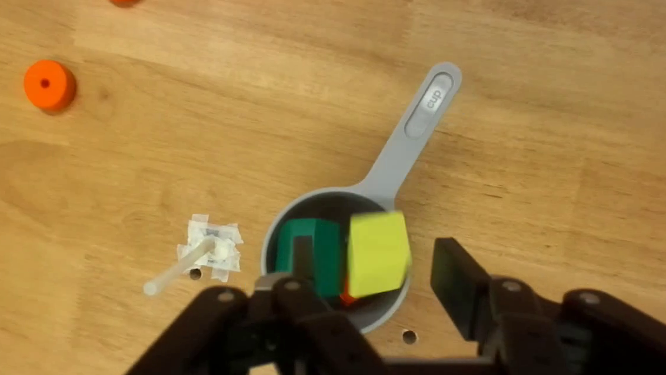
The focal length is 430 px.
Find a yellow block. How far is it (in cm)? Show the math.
Pixel: (379, 254)
Opposite edges: (347, 257), (410, 253)
Size in the image = √((410 − 347)² + (257 − 253)²) = 63 px
Real size ≈ 2.9 cm
Depth = focal length × real size ÷ size in the image = 430 × 2.9 ÷ 63 = 19.8 cm
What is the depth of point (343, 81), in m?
0.301
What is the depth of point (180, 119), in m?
0.318
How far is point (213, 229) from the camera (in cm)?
31.6
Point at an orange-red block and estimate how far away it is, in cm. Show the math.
Pixel: (50, 86)
Opposite edges: (34, 105), (65, 66)
Size in the image = √((65 − 34)² + (105 − 66)²) = 50 px
Real size ≈ 3.8 cm
Depth = focal length × real size ÷ size in the image = 430 × 3.8 ÷ 50 = 32.7 cm
